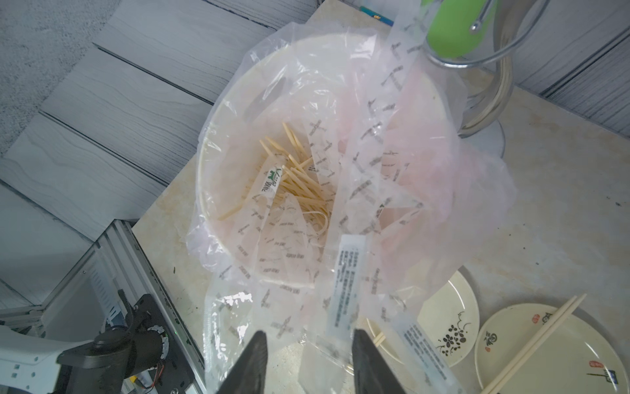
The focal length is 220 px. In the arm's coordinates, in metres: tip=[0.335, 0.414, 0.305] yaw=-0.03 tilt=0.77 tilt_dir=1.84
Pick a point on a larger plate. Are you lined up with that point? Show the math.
Larger plate: pixel (561, 359)
Going straight down, the gripper lands at: (360, 291)
Gap right in the image: about 0.241 m
Gap up in the image: about -0.069 m
Image right, in the arm's axes = (cos(yaw), sin(yaw)) = (cos(-0.03), sin(-0.03)) = (1.000, -0.030)
Image up, in the arm's axes = (-sin(yaw), cos(yaw)) = (0.030, 1.000)
Move = gap right * image right + gap up * image up = 0.241 * (1.000, -0.030) + (-0.069) * (0.030, 1.000) = (0.239, -0.076) m
Goal = tip + move = (0.335, 0.414) + (0.239, -0.076) = (0.574, 0.338) m
Distance to move = sqrt(0.239^2 + (-0.076)^2) = 0.251 m
Lined up (within 0.02 m)? 0.251 >= 0.02, so no
